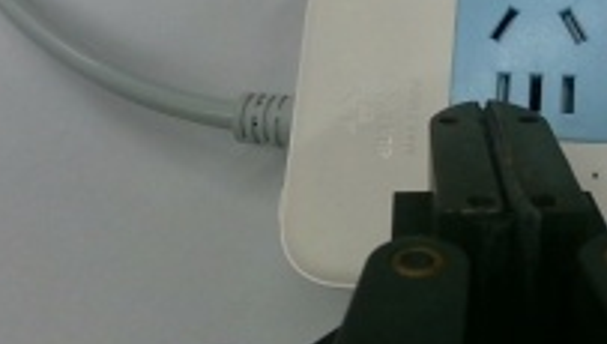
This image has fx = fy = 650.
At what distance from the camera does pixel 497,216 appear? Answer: Maybe 7.7 cm.
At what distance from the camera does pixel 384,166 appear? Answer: Maybe 13.1 cm.
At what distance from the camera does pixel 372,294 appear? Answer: Maybe 6.8 cm.
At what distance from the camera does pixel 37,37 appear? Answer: Maybe 18.4 cm.
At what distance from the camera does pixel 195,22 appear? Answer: Maybe 18.6 cm.
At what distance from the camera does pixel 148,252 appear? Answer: Maybe 18.0 cm.
